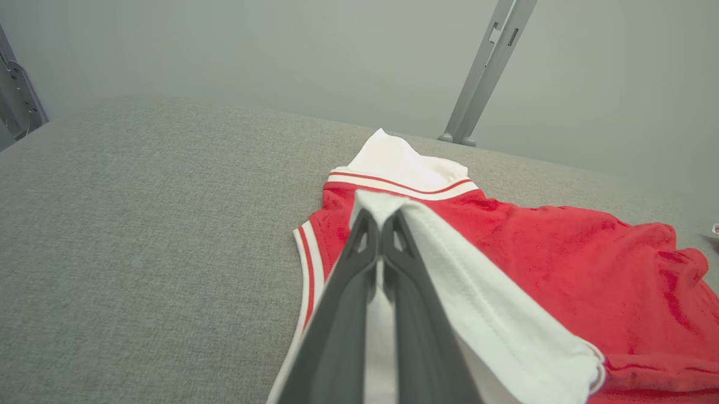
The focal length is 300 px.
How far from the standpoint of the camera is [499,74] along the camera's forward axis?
2.124ft

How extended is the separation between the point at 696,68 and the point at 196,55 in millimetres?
1137

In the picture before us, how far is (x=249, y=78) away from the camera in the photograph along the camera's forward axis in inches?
25.46

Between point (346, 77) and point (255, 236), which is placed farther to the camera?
point (346, 77)

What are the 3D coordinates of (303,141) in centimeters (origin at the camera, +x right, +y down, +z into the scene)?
(-6.5, -7.2, 34.7)

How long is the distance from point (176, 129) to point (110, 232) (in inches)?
5.90

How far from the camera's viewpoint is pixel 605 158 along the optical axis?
0.789m

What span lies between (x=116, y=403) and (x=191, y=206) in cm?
13.9

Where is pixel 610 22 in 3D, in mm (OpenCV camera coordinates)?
(526, -377, 571)

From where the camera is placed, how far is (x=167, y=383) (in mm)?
158

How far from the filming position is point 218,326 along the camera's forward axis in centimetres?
18.1

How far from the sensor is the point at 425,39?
23.53 inches

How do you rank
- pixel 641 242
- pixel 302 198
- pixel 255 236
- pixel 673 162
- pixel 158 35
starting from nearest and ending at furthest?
1. pixel 255 236
2. pixel 302 198
3. pixel 641 242
4. pixel 158 35
5. pixel 673 162

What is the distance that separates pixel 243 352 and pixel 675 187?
1270mm

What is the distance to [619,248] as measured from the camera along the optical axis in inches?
11.37

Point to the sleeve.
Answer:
(467, 292)

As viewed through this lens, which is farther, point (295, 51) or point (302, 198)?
point (295, 51)

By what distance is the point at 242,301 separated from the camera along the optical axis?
0.639 ft
